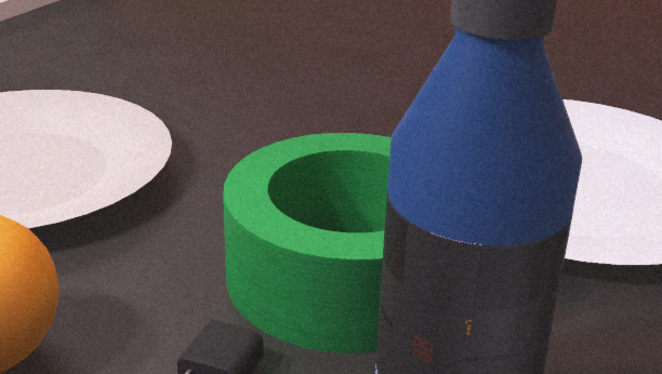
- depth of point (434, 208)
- Roughly 26.0 cm from the viewpoint.
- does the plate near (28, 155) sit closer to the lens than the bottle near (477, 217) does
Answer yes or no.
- no
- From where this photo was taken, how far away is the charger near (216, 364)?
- Looks like 34.5 cm.
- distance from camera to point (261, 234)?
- Estimated at 36.8 cm.
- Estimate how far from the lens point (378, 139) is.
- 44.7 cm, roughly.
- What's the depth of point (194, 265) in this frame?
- Looks like 43.1 cm.
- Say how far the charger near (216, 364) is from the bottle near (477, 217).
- About 13.8 cm, straight-line.
